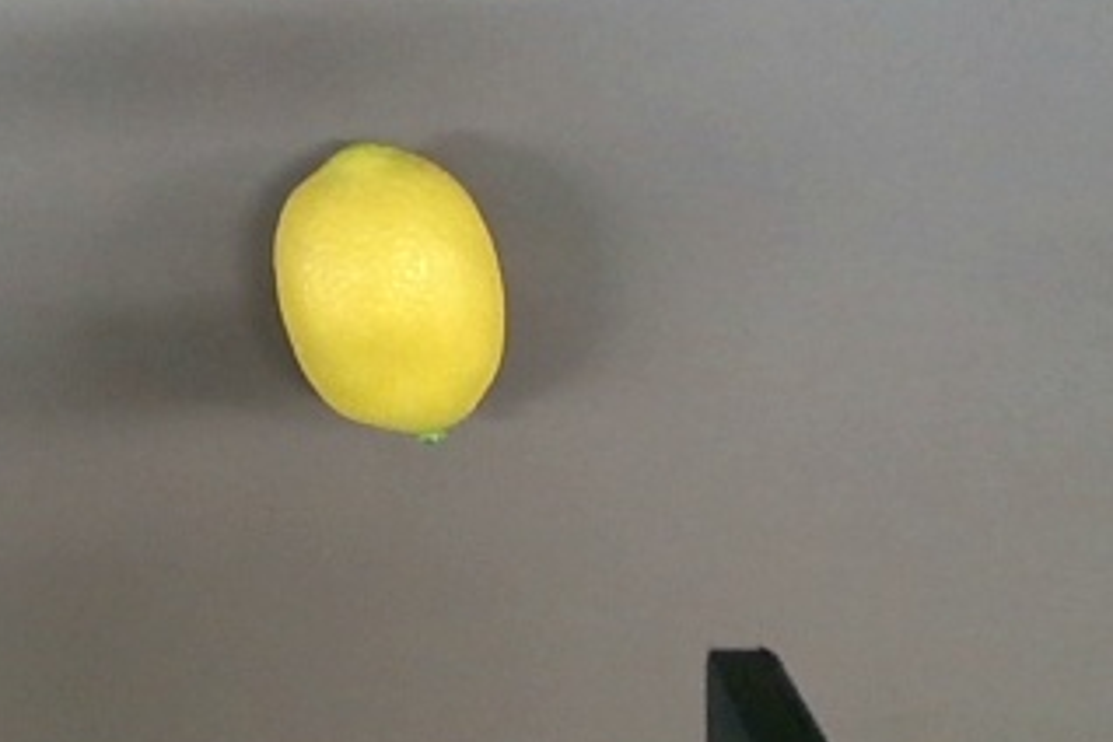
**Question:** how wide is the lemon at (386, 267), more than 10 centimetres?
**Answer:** No.

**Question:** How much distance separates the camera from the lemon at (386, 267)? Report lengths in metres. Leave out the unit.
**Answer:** 0.374

